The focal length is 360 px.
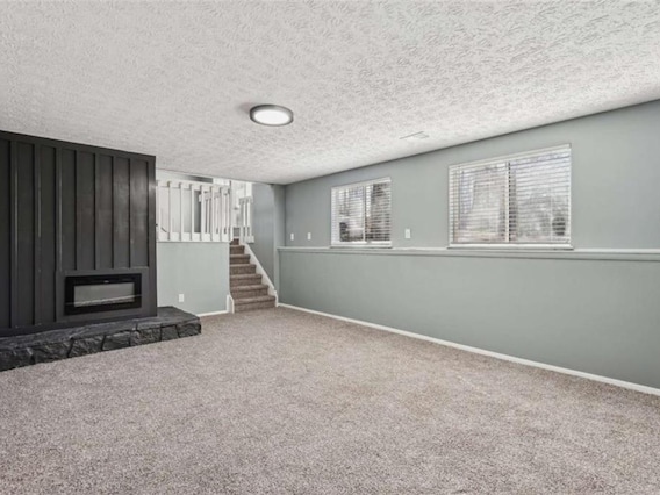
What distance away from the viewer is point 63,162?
13.3 ft

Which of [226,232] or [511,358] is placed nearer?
[511,358]

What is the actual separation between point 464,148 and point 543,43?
6.87 ft

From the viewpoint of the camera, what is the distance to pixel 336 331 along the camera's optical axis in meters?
4.91

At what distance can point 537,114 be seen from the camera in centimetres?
322

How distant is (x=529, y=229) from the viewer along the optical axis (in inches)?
145

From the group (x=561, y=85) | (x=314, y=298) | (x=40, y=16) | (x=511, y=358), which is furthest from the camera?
(x=314, y=298)

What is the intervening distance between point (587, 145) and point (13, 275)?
18.6 ft

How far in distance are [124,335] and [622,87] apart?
201 inches

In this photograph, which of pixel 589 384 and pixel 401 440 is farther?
pixel 589 384

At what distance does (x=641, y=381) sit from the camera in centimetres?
296

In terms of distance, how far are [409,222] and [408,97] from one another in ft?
6.96

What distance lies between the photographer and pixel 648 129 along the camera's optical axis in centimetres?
294

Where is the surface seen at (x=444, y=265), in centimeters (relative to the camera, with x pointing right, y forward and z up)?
(134, 432, -21)

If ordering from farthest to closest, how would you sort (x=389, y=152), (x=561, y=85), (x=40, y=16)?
(x=389, y=152) > (x=561, y=85) > (x=40, y=16)

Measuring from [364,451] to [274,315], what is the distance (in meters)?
4.12

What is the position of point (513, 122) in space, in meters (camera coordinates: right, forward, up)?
(1.70, 3.43, 1.16)

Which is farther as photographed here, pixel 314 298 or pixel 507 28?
pixel 314 298

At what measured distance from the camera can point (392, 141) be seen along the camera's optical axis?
4.03m

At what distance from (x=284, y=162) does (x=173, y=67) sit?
8.83 ft

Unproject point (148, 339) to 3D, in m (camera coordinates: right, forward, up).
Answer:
(-2.14, 4.25, -1.09)

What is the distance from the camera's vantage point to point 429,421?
7.97ft

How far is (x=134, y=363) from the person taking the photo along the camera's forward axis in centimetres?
358
